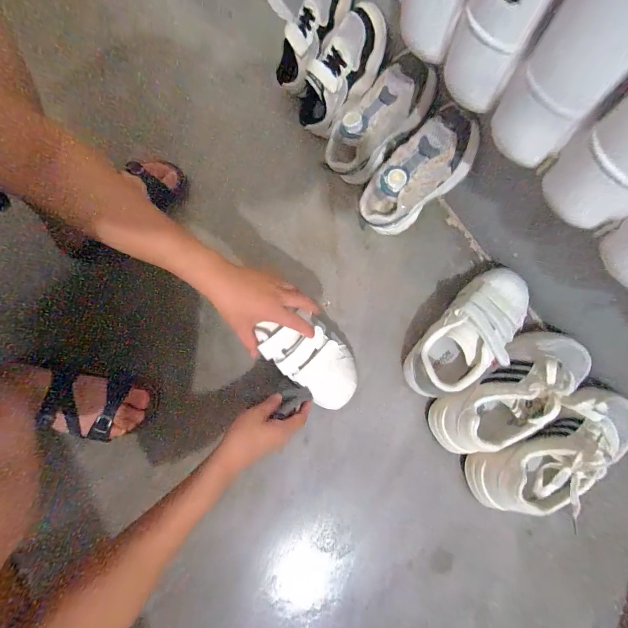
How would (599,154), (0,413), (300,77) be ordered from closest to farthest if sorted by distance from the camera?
1. (599,154)
2. (0,413)
3. (300,77)

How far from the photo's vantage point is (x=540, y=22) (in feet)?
0.769

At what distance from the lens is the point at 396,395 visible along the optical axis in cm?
52.1

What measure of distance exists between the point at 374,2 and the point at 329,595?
85.7 centimetres

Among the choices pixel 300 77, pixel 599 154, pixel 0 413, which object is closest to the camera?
pixel 599 154

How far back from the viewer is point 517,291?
0.492 m

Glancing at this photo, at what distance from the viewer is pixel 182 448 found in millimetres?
505

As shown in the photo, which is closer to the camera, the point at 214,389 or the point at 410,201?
the point at 410,201

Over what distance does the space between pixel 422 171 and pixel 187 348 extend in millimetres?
455

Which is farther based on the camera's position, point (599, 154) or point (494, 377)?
point (494, 377)

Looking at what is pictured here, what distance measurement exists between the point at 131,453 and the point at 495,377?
0.535 metres

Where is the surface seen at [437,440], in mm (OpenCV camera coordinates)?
(185, 189, 486)

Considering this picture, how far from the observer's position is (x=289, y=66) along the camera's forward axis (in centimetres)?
56.9

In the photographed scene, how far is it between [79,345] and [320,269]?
0.392 meters

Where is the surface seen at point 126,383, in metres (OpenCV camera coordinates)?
(-0.290, 0.108, 0.503)

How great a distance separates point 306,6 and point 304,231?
0.347 m

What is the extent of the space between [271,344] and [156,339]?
21.3cm

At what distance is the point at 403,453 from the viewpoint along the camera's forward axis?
0.507 metres

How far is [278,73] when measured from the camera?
57.9 cm

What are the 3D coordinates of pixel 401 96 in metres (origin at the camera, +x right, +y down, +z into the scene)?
(0.126, -0.312, 0.466)

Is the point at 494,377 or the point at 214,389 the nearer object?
the point at 494,377

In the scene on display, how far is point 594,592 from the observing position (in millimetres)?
469

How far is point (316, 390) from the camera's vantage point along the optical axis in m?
0.476
